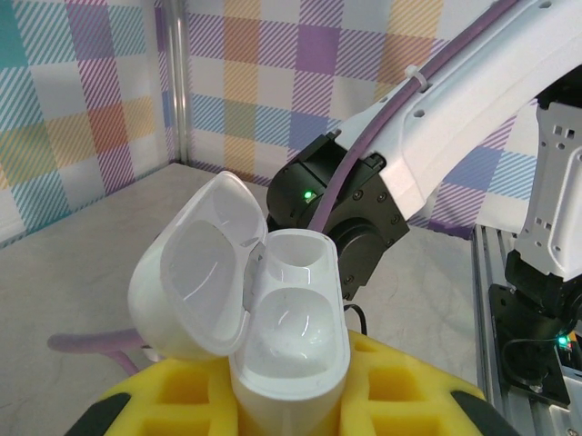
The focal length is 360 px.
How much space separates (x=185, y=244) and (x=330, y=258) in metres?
0.041

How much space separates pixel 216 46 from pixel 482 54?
2.376 feet

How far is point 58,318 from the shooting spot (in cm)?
45.3

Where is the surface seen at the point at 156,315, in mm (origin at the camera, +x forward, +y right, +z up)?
(52, -19, -14)

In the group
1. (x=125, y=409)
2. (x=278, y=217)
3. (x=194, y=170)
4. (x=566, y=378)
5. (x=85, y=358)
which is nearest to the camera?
(x=125, y=409)

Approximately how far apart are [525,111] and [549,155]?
0.383m

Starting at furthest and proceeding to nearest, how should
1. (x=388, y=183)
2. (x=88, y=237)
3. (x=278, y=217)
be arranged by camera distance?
(x=88, y=237) > (x=278, y=217) > (x=388, y=183)

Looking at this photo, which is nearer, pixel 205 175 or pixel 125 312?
pixel 125 312

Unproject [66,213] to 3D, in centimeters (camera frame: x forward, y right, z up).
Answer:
(68.4, -42.3, 1.0)

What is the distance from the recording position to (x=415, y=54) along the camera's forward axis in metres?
0.665

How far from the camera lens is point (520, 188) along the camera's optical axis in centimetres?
69.3

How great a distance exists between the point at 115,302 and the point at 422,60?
0.664 meters

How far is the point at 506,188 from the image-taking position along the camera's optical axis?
702mm

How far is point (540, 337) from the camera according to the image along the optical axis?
44.6 cm

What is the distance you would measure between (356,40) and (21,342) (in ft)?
2.373

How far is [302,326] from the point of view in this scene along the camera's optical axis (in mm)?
68

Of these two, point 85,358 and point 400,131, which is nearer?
point 400,131

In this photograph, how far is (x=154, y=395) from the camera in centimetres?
6.1

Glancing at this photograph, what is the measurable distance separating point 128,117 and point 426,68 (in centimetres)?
71.5

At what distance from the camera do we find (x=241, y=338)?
0.204ft

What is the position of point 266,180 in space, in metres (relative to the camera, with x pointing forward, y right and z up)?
(0.915, -0.048, 0.099)

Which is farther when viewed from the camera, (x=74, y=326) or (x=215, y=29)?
(x=215, y=29)

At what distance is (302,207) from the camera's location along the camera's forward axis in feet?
0.704
